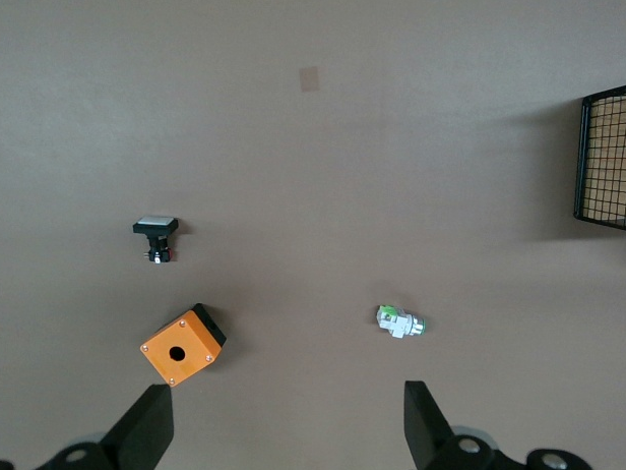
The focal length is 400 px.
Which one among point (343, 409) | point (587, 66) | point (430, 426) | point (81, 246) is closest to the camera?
point (430, 426)

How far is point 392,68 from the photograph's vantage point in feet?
1.630

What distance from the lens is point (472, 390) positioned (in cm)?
58.3

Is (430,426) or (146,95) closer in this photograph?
(430,426)

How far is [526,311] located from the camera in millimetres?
555

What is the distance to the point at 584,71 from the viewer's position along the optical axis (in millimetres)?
488

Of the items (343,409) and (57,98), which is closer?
(57,98)

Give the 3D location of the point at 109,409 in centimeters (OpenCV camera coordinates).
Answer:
(-32.3, 27.7, 61.6)

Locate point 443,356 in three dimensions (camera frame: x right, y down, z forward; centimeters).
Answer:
(19.2, 17.9, 57.4)

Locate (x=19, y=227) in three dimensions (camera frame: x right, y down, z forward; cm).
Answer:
(-41.9, -1.1, 56.1)

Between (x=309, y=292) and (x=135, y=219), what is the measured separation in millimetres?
265

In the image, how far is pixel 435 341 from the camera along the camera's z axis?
570mm

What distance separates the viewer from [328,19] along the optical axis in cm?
48.8

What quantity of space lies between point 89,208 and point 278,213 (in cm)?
26.6

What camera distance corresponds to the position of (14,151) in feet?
1.766

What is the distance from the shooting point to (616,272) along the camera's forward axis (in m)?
0.537

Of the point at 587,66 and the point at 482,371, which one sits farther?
the point at 482,371

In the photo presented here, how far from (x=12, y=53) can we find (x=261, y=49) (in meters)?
0.324

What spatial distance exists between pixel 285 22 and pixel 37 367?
2.047 ft

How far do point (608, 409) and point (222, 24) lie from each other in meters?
0.770

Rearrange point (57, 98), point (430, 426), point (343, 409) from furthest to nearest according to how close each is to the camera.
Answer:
1. point (343, 409)
2. point (57, 98)
3. point (430, 426)

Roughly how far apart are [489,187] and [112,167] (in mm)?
509

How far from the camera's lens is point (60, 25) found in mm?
503
